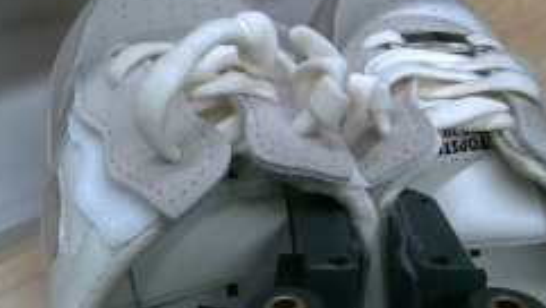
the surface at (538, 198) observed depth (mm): 98
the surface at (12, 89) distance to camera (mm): 225
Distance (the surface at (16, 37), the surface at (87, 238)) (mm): 192
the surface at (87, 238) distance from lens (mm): 83
